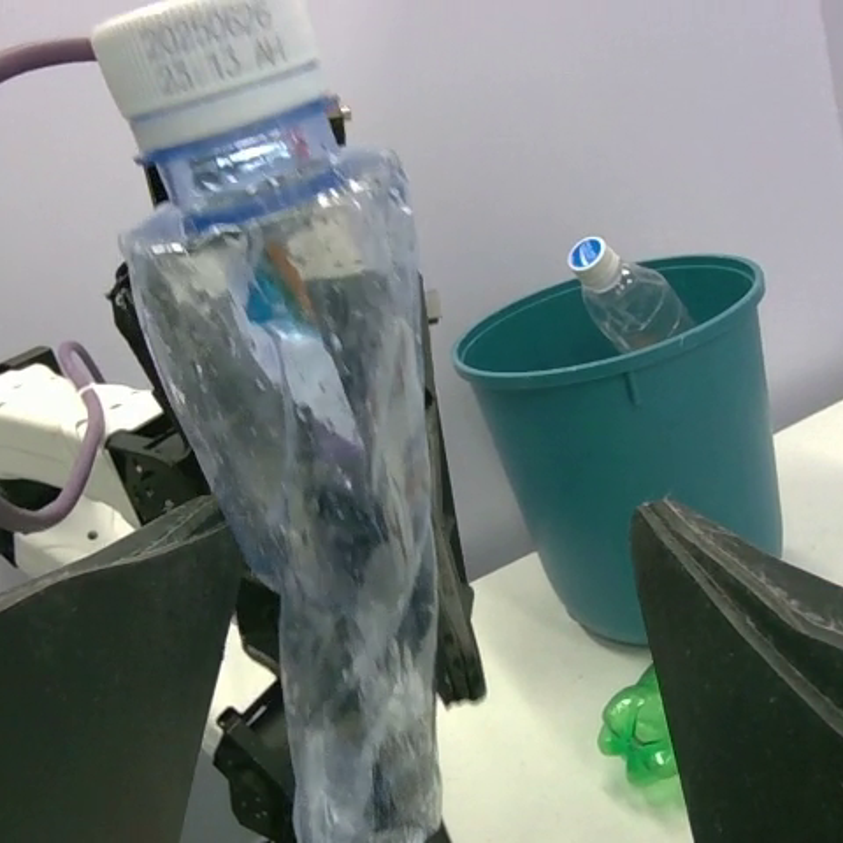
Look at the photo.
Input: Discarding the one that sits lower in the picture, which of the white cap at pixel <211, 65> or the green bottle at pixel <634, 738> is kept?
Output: the white cap
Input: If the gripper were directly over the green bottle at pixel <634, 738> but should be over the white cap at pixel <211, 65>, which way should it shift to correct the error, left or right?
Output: left
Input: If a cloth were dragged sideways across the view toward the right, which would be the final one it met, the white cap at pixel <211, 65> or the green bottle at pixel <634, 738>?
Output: the green bottle
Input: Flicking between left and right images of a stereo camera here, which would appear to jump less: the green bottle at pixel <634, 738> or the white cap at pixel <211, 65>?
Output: the green bottle
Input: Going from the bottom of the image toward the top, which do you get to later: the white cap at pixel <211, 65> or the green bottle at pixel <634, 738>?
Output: the white cap
